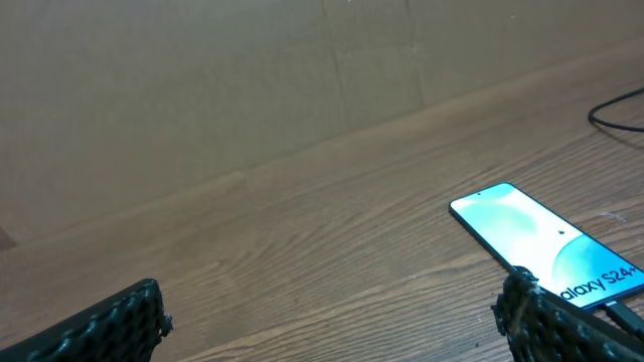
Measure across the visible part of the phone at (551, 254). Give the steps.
True size ≈ 15.5 cm
Opposite edges: (465, 197), (618, 298)
Apparent size = √((618 - 465)² + (298 - 197)²) = 183 px
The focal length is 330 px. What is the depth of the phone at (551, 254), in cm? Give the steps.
Distance from the camera = focal length · true size / apparent size = 330 · 15.5 / 183 = 28.0 cm
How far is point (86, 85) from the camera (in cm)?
52.0
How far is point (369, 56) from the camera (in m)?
0.584
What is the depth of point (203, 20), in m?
0.513
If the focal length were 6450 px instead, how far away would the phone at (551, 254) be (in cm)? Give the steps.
Distance from the camera = focal length · true size / apparent size = 6450 · 15.5 / 183 = 546.3 cm
